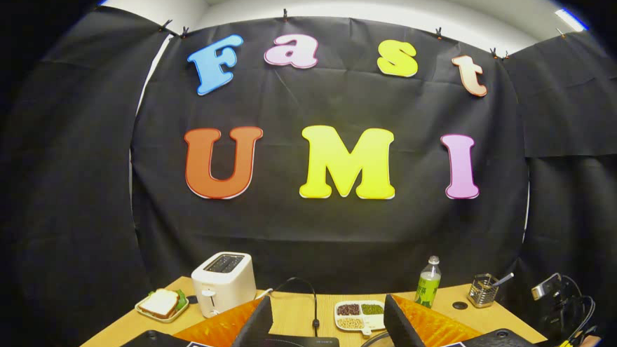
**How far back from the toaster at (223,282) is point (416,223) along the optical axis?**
12.2 inches

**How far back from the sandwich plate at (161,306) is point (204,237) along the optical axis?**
14.4 inches

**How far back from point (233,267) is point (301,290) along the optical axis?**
8.4 inches

